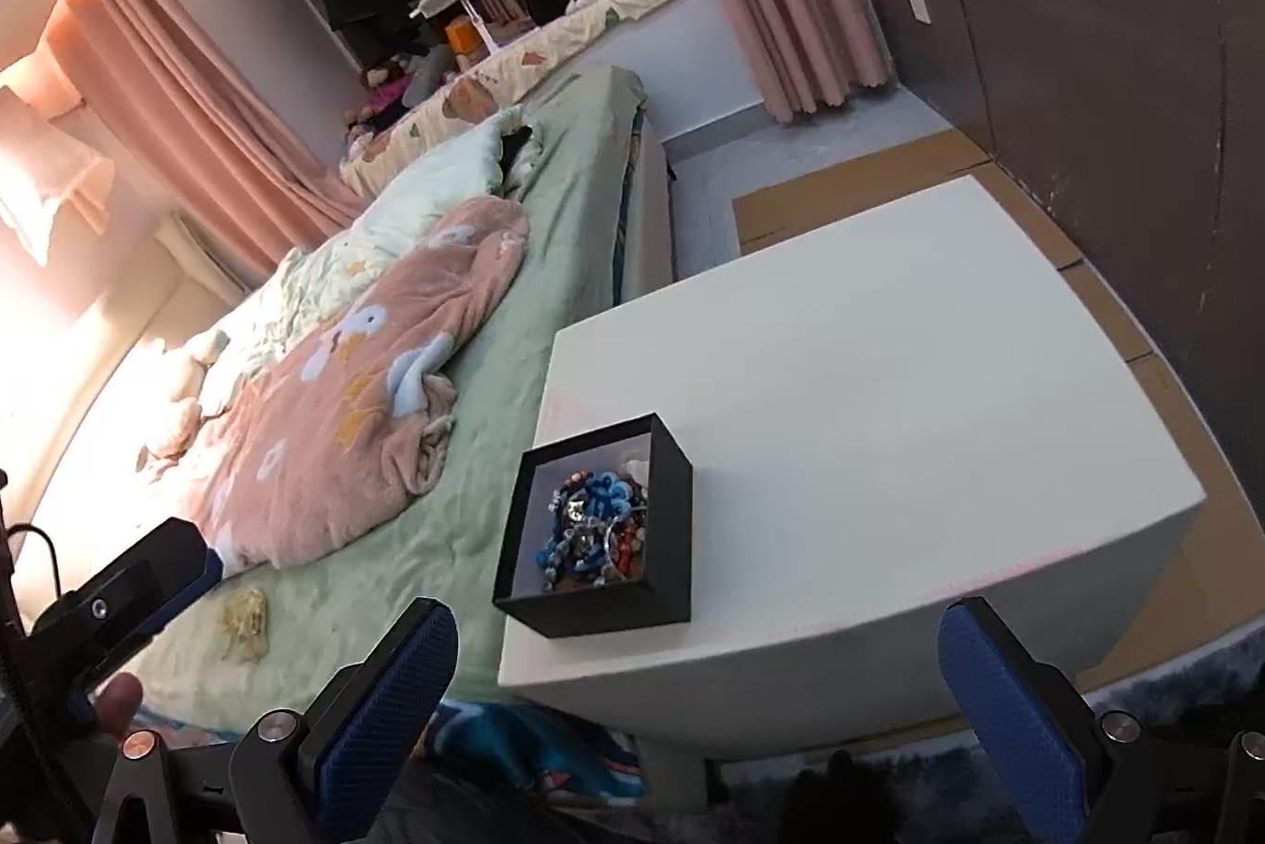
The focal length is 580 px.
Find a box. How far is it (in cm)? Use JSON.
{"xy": [656, 545], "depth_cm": 30.0}
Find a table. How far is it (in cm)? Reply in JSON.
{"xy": [872, 395], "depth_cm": 35.5}
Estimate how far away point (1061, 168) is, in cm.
80.5
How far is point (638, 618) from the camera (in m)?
0.31
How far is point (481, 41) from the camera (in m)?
1.50
